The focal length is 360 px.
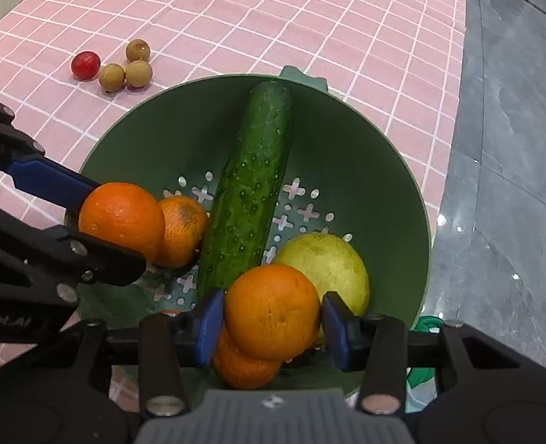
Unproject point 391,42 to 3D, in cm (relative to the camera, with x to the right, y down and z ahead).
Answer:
(14.1, -21.3, 38.4)

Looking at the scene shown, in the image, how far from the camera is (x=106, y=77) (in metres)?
0.289

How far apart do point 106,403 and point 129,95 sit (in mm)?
310

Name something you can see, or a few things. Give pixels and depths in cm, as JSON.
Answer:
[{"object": "yellow-green guava", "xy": [336, 267], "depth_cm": 19.7}]

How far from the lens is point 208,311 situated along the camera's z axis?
0.377ft

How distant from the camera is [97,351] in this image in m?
0.074

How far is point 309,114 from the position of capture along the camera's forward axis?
0.234 meters

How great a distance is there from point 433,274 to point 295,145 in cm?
60.6

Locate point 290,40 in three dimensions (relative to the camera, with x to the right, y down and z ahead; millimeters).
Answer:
(19, -195, 361)

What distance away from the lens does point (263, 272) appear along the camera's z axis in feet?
0.477

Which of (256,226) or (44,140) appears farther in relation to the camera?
(44,140)

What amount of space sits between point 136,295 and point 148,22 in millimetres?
306

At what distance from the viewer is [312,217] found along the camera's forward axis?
0.271 meters

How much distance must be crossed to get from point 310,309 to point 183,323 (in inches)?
2.18

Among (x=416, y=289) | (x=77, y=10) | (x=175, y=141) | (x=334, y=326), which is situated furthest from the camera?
(x=77, y=10)

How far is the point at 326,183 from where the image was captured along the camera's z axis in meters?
0.264

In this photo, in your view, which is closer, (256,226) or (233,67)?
(256,226)

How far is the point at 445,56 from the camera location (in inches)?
15.33
